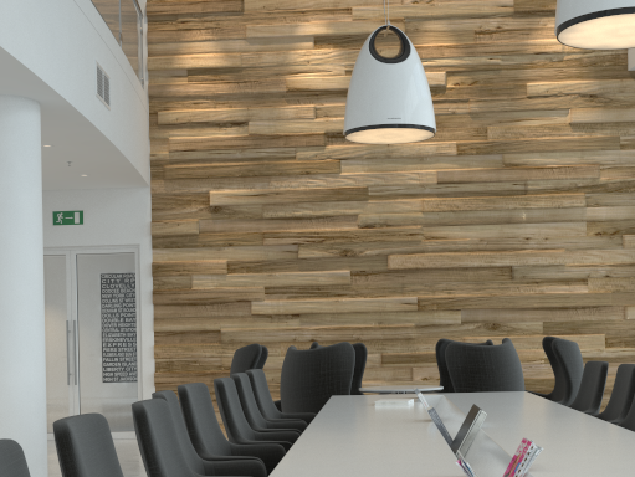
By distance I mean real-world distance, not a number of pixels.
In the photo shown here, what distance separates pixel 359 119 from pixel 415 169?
3.26 meters

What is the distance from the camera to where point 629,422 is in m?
6.44

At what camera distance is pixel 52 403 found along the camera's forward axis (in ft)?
44.9

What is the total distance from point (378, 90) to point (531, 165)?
12.1 feet

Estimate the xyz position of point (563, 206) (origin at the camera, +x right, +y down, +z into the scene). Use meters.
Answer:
(2.94, -0.38, 13.14)

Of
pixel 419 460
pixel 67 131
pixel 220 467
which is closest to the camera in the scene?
pixel 419 460

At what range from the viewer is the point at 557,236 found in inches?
518

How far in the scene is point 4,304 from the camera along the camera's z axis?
8377mm

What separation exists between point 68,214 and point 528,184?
5629 millimetres

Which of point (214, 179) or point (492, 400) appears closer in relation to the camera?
point (492, 400)

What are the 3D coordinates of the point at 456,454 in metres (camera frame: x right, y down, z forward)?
(0.67, 1.03, 5.21)

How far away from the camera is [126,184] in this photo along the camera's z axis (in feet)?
44.1

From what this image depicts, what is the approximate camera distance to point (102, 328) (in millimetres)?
13698

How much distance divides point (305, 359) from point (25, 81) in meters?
3.07

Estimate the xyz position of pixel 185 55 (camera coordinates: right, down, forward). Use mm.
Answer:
(-1610, -2234, 13758)

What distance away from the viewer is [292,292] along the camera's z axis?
13394 millimetres

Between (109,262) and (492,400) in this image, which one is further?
(109,262)

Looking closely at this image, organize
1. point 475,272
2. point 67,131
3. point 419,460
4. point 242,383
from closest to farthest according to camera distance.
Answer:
point 419,460 → point 242,383 → point 67,131 → point 475,272

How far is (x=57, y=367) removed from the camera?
13.7 m

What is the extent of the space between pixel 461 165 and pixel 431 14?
187 centimetres

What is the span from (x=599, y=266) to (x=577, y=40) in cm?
625

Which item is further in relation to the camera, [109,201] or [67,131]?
[109,201]

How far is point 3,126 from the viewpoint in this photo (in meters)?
8.51
